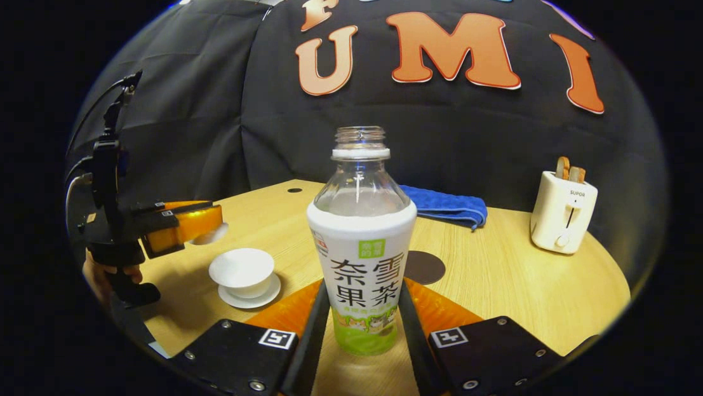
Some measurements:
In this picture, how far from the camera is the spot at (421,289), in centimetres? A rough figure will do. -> 11 centimetres
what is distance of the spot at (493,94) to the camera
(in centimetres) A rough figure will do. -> 34 centimetres
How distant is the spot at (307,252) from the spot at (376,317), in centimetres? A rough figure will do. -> 24 centimetres
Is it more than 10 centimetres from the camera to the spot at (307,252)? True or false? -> True
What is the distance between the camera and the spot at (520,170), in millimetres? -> 382 millimetres
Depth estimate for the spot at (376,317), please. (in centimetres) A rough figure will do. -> 10 centimetres
